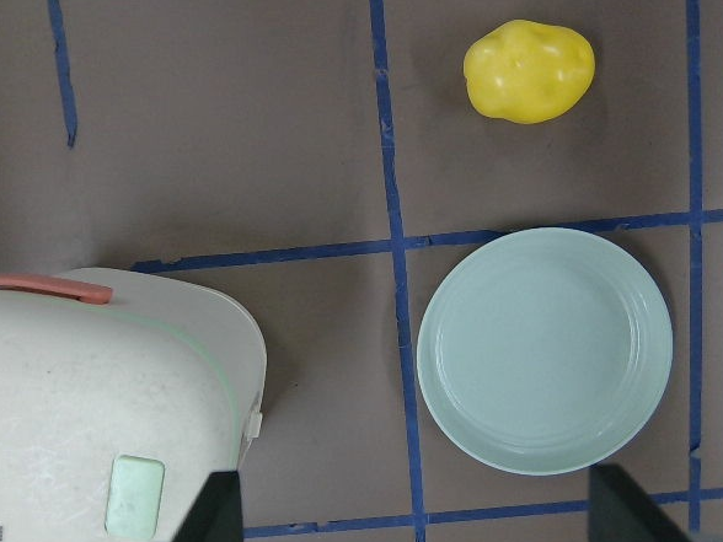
Prompt: What is the distance between the camera and the point at x=605, y=139? Use inches. Reply in plain English.
Response: The estimated depth of the point at x=605, y=139 from the camera is 17.3 inches.

Prompt: Does the point at x=214, y=331 or the point at x=123, y=504 sit farther from the camera? Reply in plain English.
Response: Out of the point at x=214, y=331 and the point at x=123, y=504, the one further from the camera is the point at x=214, y=331.

Prompt: Looking at this photo, what's the depth of the point at x=521, y=347? Use inches. Reply in plain English.
Response: From where the picture was taken, the point at x=521, y=347 is about 18.0 inches away.

Prompt: What's the camera depth reading for the point at x=470, y=1? Use inches. Reply in plain English.
Response: From the lens, the point at x=470, y=1 is about 16.8 inches away.

Prompt: Please tell me the depth of the point at x=449, y=451 as seen from the camera. Use inches. Reply in plain English.
Response: The distance from the camera to the point at x=449, y=451 is 19.0 inches.

Prompt: Find the distance between the point at x=525, y=419 and the camera. Use inches. Reply in plain English.
Response: Seen from the camera, the point at x=525, y=419 lies at a depth of 18.3 inches.

Prompt: Give me the direct distance from the point at x=521, y=347 to the point at x=525, y=419. Use inches. Reply in plain English.
Response: Measured point to point, the point at x=521, y=347 and the point at x=525, y=419 are 2.4 inches apart.

Prompt: need distance the point at x=449, y=451 to the point at x=470, y=1
Use inches. Reply in plain English.
Response: The distance of the point at x=449, y=451 from the point at x=470, y=1 is about 14.2 inches.

